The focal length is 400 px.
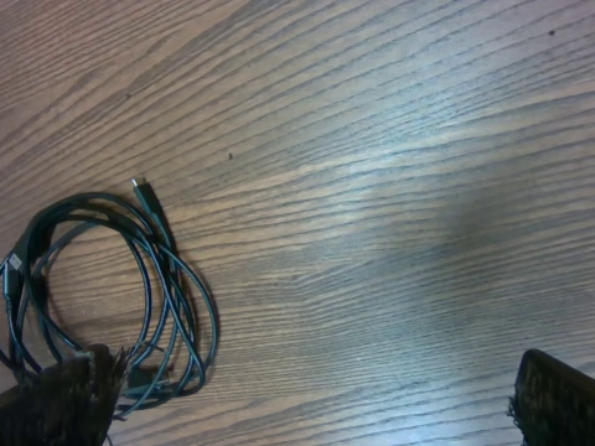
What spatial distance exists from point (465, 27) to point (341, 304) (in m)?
0.19

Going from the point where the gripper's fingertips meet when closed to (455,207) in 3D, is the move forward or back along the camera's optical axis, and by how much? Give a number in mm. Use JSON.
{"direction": "forward", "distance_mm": 154}

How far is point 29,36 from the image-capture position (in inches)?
13.33

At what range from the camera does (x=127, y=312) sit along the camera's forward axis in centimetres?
34.9

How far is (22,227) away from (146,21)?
216 millimetres

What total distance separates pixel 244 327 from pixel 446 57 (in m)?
0.24

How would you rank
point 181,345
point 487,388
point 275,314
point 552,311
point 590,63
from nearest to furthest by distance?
point 590,63, point 552,311, point 487,388, point 275,314, point 181,345

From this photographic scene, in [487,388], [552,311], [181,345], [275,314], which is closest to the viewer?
[552,311]

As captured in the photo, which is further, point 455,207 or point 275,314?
point 275,314

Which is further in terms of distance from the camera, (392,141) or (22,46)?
(22,46)

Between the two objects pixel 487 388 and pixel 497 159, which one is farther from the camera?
pixel 487 388

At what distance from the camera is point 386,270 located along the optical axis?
0.27 metres

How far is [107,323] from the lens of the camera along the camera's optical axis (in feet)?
1.17

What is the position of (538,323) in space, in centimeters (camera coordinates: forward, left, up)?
(24.2, -15.2, -6.4)

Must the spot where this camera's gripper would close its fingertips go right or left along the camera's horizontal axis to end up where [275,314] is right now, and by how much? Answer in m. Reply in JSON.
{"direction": "left", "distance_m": 0.022}

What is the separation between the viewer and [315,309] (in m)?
0.29

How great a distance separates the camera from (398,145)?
0.25m

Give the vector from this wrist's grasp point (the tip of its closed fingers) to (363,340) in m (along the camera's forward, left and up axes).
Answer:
(0.188, -0.041, -0.049)

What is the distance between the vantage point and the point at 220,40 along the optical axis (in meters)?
0.28

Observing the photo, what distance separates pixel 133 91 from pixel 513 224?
0.29 metres

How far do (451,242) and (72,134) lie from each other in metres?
0.31

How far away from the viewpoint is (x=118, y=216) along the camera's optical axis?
1.085ft

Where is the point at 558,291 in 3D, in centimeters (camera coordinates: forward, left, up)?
(23.6, -16.0, -4.2)

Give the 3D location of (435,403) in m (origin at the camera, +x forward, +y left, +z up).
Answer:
(0.272, -0.096, -0.125)

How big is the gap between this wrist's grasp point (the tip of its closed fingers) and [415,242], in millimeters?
181

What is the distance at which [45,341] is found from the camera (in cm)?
38.5

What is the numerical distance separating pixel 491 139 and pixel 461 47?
0.190 feet
